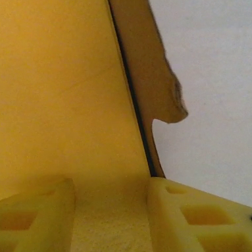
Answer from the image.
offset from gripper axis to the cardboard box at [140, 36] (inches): right by 0.3, up by 2.2
